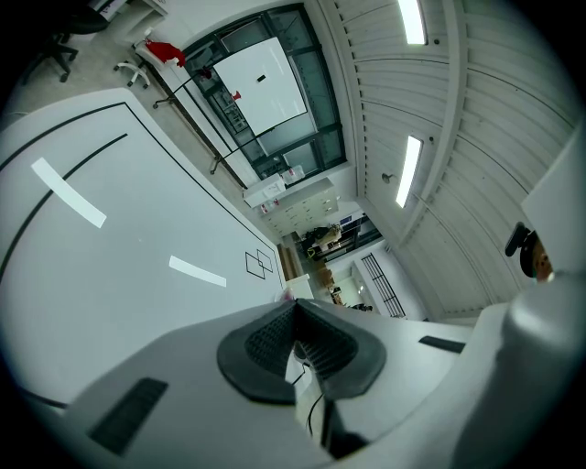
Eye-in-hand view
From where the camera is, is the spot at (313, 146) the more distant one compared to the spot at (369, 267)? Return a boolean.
False
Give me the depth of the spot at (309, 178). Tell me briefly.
3.36 metres or so.
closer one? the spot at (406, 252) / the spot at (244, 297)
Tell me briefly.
the spot at (244, 297)
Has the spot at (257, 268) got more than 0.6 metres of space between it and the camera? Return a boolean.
False
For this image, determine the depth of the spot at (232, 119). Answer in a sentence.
I'd say 2.05 metres.
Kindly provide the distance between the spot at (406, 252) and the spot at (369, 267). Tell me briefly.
Around 3.10 metres, point to point.
